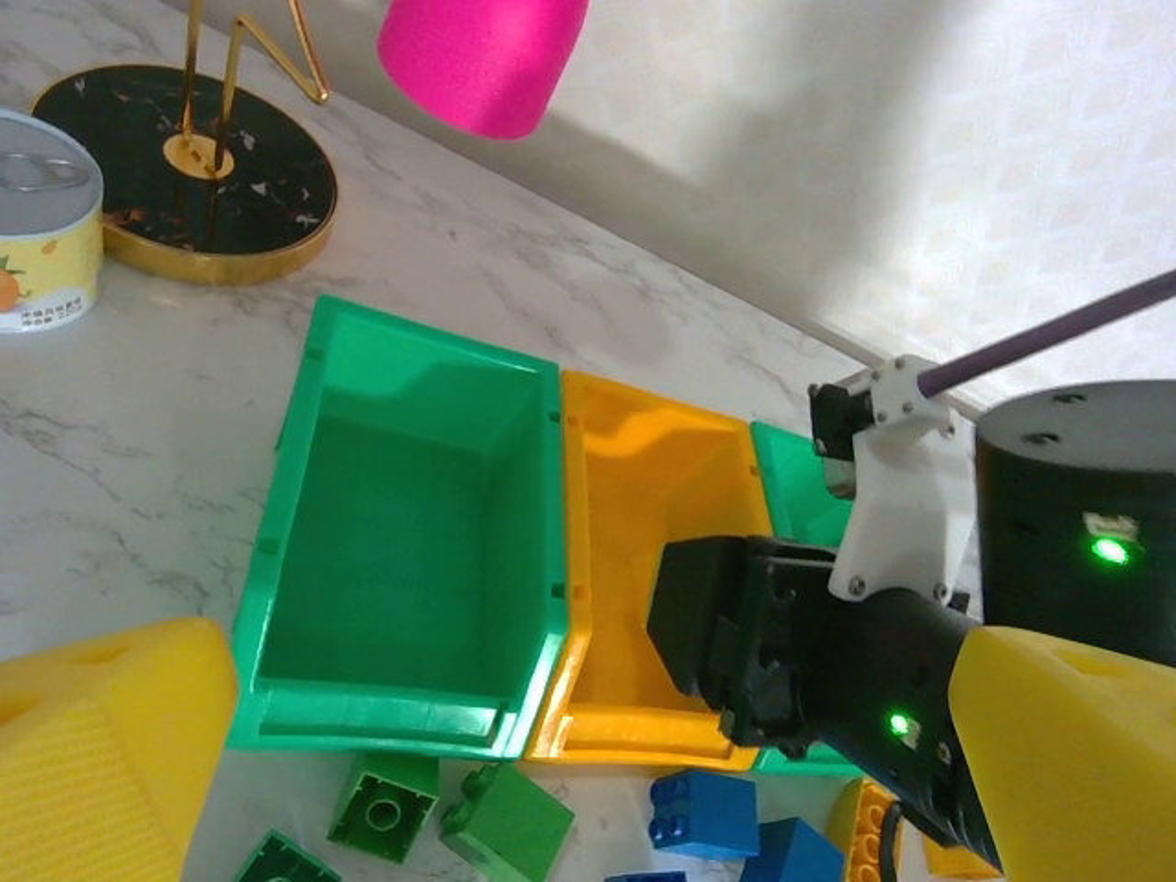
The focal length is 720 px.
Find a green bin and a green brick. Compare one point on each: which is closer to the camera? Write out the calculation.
Green bin: pixel (401, 625), depth ≈ 33.6 cm
Green brick: pixel (390, 794), depth ≈ 27.6 cm
Depths: 27.6 < 33.6
Closer to the camera: green brick
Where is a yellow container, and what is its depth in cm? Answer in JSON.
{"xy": [658, 469], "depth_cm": 43.0}
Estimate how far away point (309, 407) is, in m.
0.289
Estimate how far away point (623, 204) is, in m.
0.602
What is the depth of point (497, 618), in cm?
34.1
